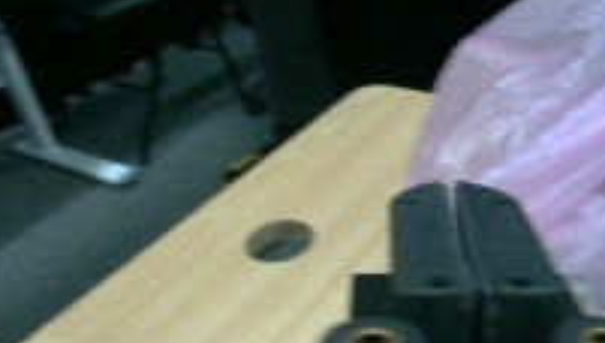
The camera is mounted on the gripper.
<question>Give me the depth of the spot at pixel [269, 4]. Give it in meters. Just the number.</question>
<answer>1.55</answer>
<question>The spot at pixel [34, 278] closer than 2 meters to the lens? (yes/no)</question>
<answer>yes</answer>
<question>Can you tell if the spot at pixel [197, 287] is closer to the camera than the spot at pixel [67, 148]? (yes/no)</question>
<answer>yes</answer>
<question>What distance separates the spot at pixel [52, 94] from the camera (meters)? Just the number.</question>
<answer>2.22</answer>
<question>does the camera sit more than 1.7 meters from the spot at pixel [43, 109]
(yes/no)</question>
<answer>yes</answer>
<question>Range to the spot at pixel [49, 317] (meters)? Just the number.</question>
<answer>1.43</answer>
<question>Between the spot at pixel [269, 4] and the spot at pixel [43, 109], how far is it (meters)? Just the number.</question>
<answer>0.98</answer>
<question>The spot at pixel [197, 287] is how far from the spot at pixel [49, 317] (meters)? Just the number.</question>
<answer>1.11</answer>
